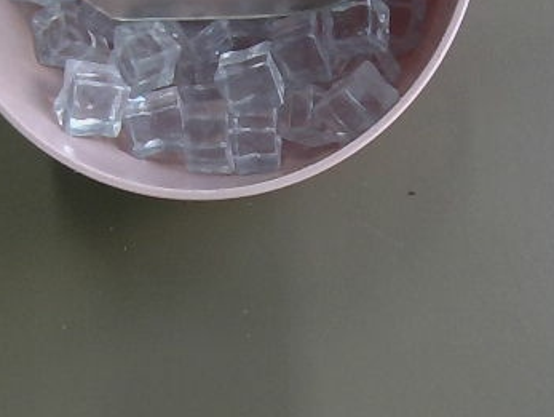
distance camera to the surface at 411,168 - 353 mm.
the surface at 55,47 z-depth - 321 mm.
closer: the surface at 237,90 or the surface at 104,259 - The surface at 237,90.
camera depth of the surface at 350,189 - 357 mm.
